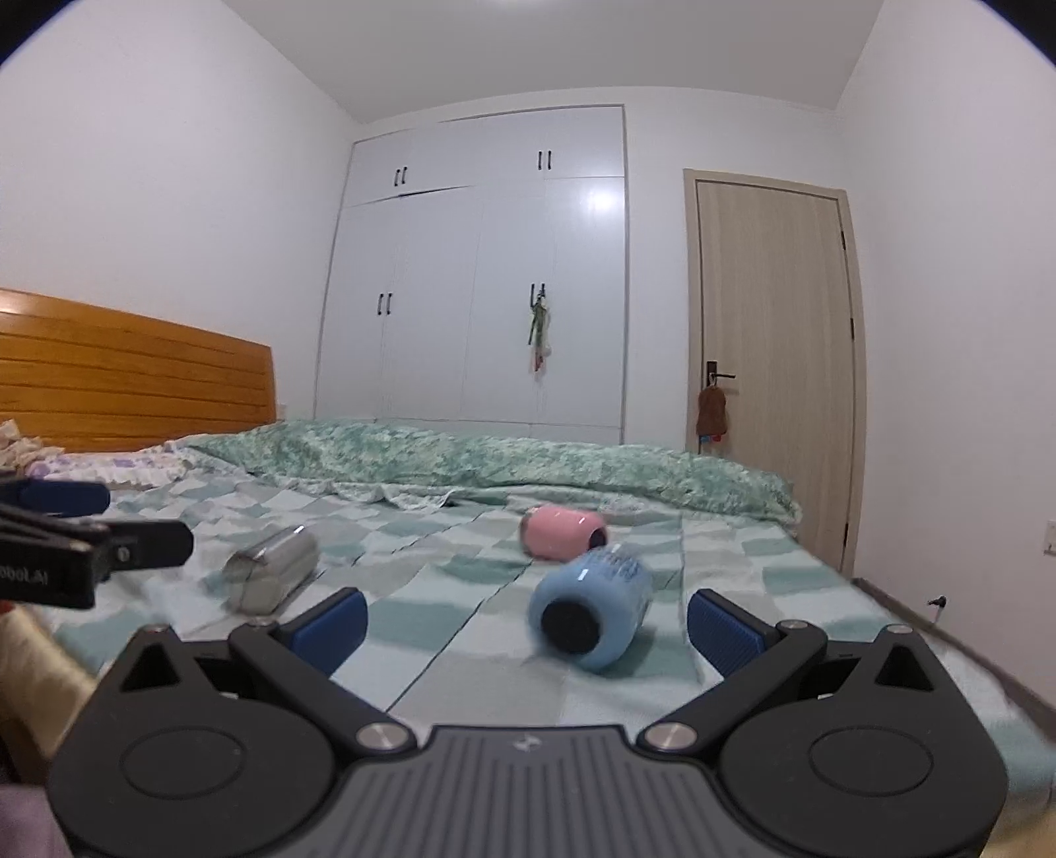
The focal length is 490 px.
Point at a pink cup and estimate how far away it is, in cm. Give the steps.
Location: (563, 532)
Edge pixels: (519, 529), (607, 540)
Apparent span = sqrt((607 - 519)^2 + (540 - 529)^2) = 89 px
Actual span ≈ 12.6 cm
Depth = focal length * actual span / apparent span = 490 * 12.6 / 89 = 69.4 cm
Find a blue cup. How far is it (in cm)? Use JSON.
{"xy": [591, 618], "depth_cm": 31.9}
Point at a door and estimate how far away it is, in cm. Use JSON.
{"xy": [773, 344], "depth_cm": 207.0}
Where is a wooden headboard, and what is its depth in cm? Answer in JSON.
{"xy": [132, 377], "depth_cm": 129.3}
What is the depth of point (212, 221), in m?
1.634
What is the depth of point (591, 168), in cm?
220.4
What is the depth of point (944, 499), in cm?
130.3
